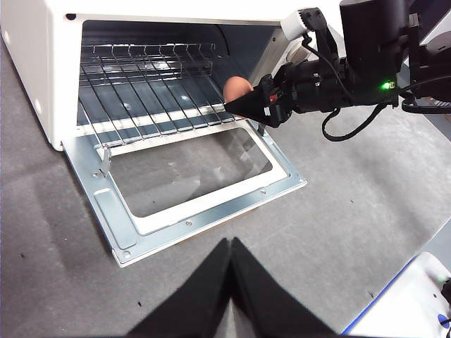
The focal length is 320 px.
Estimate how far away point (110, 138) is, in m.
0.393
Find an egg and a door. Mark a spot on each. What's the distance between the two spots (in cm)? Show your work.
Egg: pixel (237, 87), depth ≈ 45.0 cm
Door: pixel (183, 176), depth ≈ 45.3 cm
Difference in the image plane ≈ 14.7 cm
Depth difference = 45.3 - 45.0 = 0.3 cm
Total distance = √(difference in the image plane² + depth difference²) = √(14.7² + 0.3²) = 14.7 cm
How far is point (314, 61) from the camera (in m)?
0.376
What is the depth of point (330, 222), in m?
0.513
